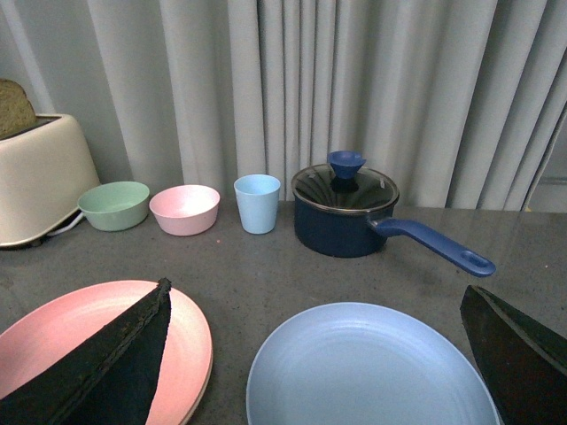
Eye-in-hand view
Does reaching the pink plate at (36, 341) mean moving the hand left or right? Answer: left
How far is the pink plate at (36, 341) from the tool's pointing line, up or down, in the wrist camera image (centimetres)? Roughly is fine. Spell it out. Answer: twenty-four centimetres down
